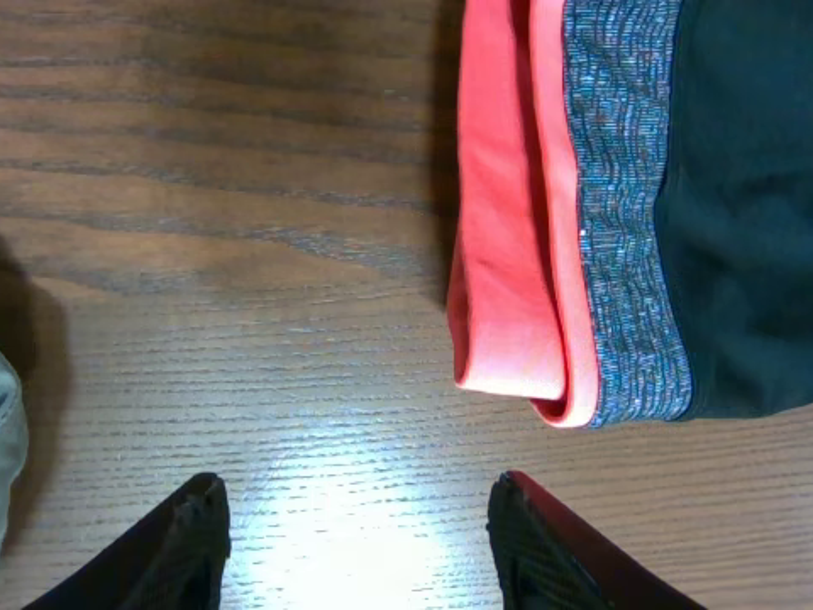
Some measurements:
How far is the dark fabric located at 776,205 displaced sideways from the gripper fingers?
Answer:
14.6 cm right.
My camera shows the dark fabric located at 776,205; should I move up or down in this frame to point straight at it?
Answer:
Up.
